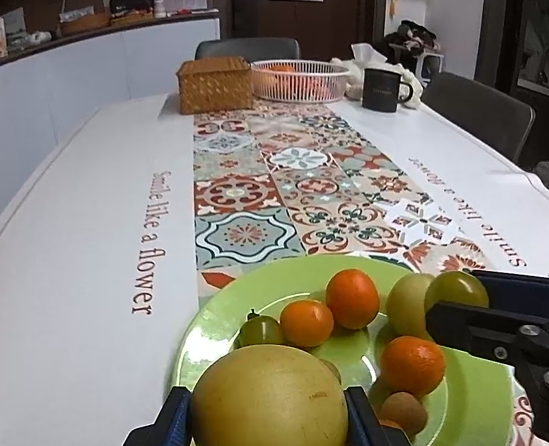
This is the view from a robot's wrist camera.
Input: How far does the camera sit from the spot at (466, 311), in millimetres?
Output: Its depth is about 121 mm.
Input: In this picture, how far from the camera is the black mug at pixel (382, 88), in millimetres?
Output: About 783 mm from the camera.
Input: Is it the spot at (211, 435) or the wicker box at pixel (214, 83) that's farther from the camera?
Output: The wicker box at pixel (214, 83) is further.
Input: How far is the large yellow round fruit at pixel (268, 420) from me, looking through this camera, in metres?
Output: Looks like 0.085 m.
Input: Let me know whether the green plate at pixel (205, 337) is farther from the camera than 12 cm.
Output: Yes
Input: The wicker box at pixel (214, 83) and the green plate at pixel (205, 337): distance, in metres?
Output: ~0.638 m
